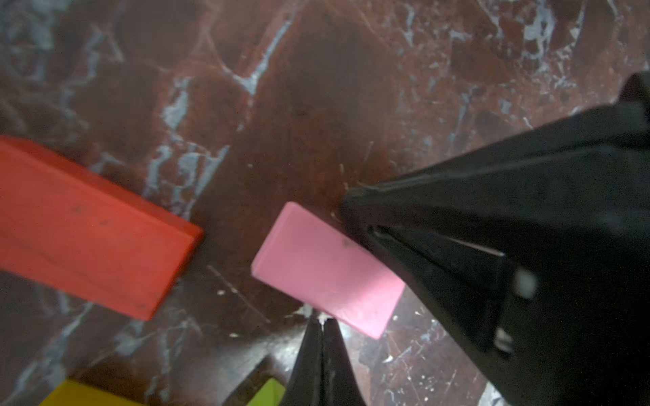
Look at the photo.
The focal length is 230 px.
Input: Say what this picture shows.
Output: It shows a close view of a black gripper by a pink block on a brown marbled surface, with other colourful objects nearby.
Input: camera to the pink block at [326, 270] distance pls
Roughly is fine.
Output: 3 in
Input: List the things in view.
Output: A pink block, a red block, a yellow object, a yellow-green object, black gripper fingers and a marbled surface.
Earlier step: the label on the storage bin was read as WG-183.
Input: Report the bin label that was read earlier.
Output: The bin label was WG-183.
Input: depth check: the spot at pixel [402, 70] vs the spot at pixel [153, 94], which is farther
Output: The spot at pixel [402, 70]
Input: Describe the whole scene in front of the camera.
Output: Several brightly coloured blocks lie on a dark reddish-brown surface with pale marbled veins. A pink block sits near the middle beside a black gripper finger, with a red block to the left. Parts of a yellow object and a yellow-green object show along the bottom edge.
